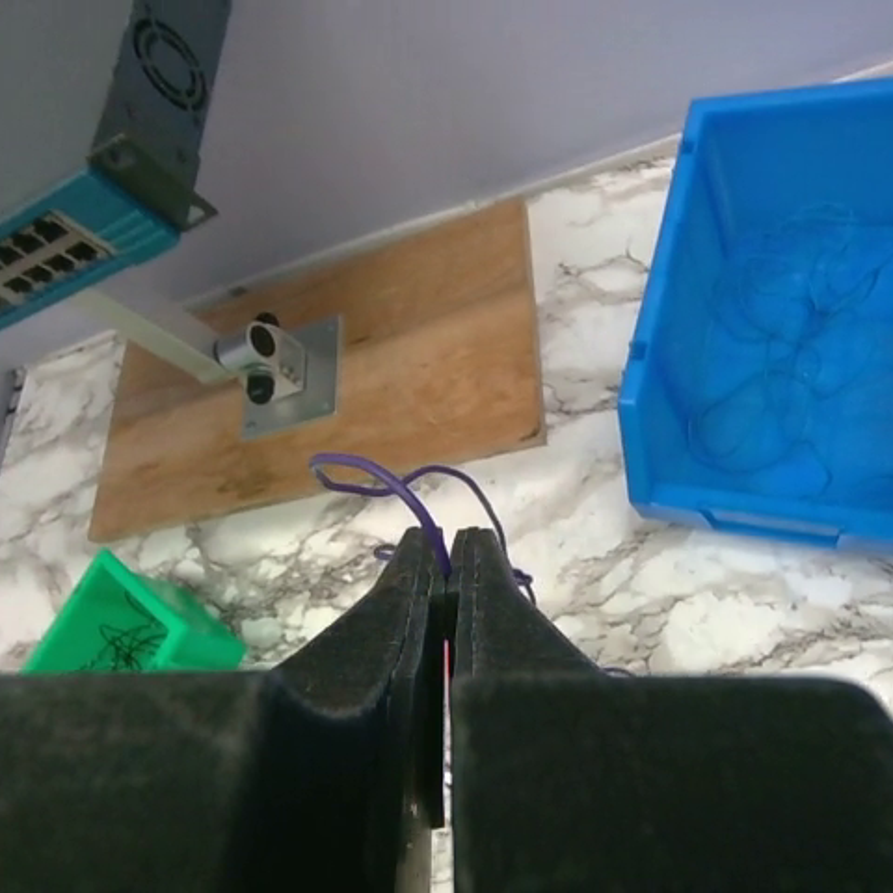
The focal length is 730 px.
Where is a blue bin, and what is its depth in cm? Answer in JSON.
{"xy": [791, 380], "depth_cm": 45.3}
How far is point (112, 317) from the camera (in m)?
0.513
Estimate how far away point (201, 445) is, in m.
0.641
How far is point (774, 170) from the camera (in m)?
0.449
